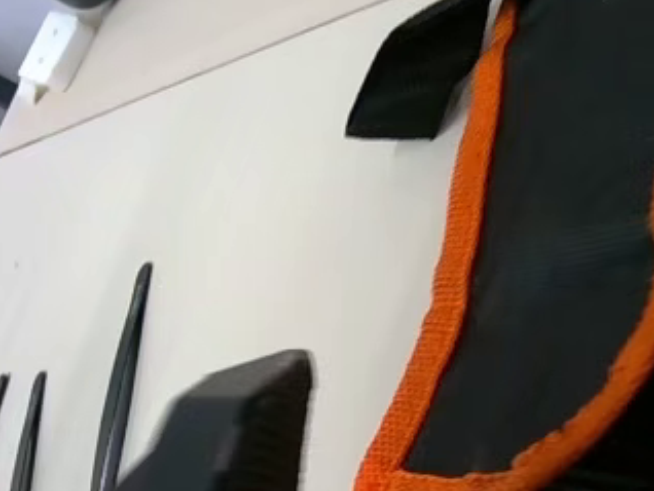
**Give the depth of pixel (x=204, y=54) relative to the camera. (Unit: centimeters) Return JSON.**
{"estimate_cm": 36.7}

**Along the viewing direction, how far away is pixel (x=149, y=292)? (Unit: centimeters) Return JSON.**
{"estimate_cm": 29.9}

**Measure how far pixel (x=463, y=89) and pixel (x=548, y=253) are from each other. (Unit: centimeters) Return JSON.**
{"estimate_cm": 6.9}

